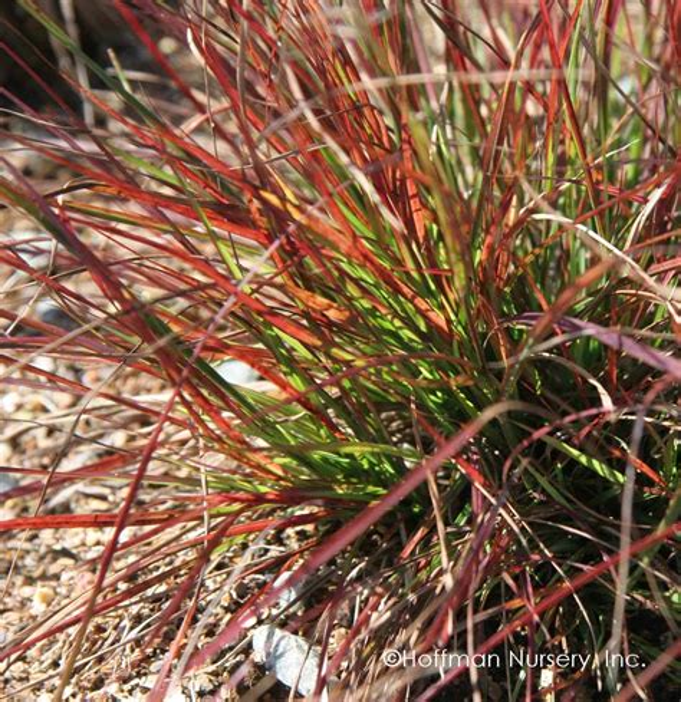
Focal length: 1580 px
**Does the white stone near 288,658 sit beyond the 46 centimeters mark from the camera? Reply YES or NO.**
YES

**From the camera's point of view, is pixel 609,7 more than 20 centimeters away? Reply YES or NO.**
YES

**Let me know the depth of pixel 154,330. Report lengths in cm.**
54.8 centimeters

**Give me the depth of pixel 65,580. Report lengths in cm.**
67.3 centimeters

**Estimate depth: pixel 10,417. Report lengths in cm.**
77.2 centimeters

